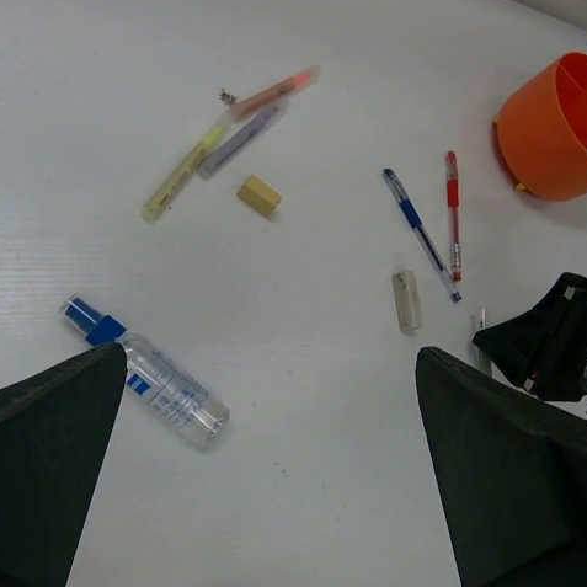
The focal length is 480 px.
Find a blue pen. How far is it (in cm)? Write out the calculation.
Pixel: (420, 233)
Opposite edges: (385, 168), (459, 300)
Apparent size = √((459 - 385)² + (300 - 168)²) = 151 px
True size ≈ 15.0 cm
Depth = focal length × true size / apparent size = 480 × 15.0 / 151 = 47.7 cm
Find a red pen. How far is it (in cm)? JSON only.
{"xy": [454, 212], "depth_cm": 50.5}
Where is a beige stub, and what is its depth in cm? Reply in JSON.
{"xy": [406, 299], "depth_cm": 43.3}
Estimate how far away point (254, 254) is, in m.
0.40
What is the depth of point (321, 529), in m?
0.36
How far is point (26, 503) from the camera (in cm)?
9.5
